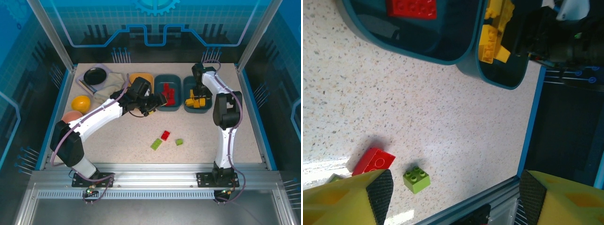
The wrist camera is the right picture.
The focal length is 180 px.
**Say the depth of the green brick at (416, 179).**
11.2 inches

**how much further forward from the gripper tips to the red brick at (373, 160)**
4.4 inches

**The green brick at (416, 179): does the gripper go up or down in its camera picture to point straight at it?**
down

